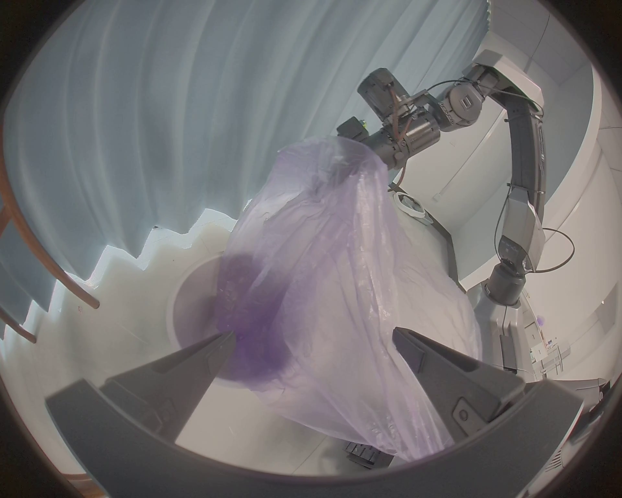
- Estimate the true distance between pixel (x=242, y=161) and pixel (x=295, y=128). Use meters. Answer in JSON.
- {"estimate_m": 0.235}
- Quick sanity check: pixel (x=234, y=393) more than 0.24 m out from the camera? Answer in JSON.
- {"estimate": true}
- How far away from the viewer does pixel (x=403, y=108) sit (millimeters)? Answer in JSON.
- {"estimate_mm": 157}
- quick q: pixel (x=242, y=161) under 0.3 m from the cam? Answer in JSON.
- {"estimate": false}
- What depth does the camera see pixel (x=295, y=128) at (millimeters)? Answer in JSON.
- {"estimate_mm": 528}
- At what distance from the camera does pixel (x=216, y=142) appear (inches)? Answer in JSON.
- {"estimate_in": 16.4}
